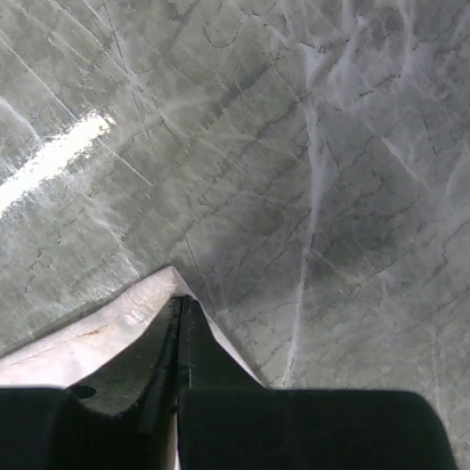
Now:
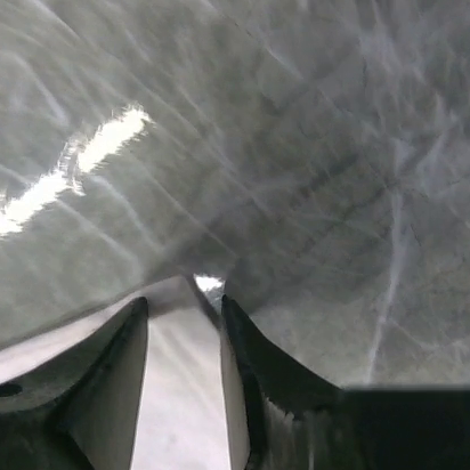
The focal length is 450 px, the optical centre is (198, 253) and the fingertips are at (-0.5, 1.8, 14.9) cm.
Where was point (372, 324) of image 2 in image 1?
[296, 256]
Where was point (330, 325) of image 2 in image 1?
[253, 260]
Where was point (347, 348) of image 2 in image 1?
[273, 285]
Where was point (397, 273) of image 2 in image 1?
[317, 197]
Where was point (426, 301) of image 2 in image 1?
[348, 228]
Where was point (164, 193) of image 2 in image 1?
[68, 113]
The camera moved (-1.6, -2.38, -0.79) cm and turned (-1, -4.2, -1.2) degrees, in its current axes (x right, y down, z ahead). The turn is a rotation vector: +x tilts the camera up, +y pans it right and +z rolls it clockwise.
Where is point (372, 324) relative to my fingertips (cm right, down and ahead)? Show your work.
Same point in image 1: (296, 256)
Lens distortion: small
Corrected for the turn = (296, 256) rotated by (1, 4.2, 1.2) degrees = (331, 251)
Disparity in y = 251 - 324 = -73 px
Pixels from centre = 251 - 253 = -2 px
Depth = (focal length * move down - pixels from centre * move ahead) / disparity = (450 * (-2.38) - (-2) * (-0.79)) / (-73) = (-1071 - 1.58) / (-73) = -1072.58 / (-73) = 14.7 cm
Right of the camera = (x - centre x) * depth / focal length = (372 - 198) * 14.7 / 450 = 5.7 cm
Down from the camera = (y - centre y) * depth / focal length = (324 - 253) * 14.7 / 450 = 2.3 cm
From the fingertips = (right, down, depth) - fingertips = (5.7, 2.3, 14.7) - (-0.5, 1.8, 14.9) = (6.2, 0.5, -0.2) cm
If I closed now, would that point be between the fingertips? no
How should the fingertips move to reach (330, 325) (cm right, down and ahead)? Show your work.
Same point in image 1: (253, 260)
Lens distortion: small
Corrected for the turn = (253, 260) rotated by (1, 4.2, 1.2) degrees = (287, 254)
Disparity in y = 254 - 325 = -71 px
Pixels from centre = 254 - 253 = 1 px
Depth = (focal length * move down - pixels from centre * move ahead) / disparity = (450 * (-2.38) - 1 * (-0.79)) / (-71) = (-1071 - (-0.79)) / (-71) = -1070.21 / (-71) = 15.1 cm
Right of the camera = (x - centre x) * depth / focal length = (330 - 198) * 15.1 / 450 = 4.4 cm
Down from the camera = (y - centre y) * depth / focal length = (325 - 253) * 15.1 / 450 = 2.4 cm
From the fingertips = (right, down, depth) - fingertips = (4.4, 2.4, 15.1) - (-0.5, 1.8, 14.9) = (4.9, 0.6, 0.2) cm
If I closed now, would that point be between the fingertips? maybe
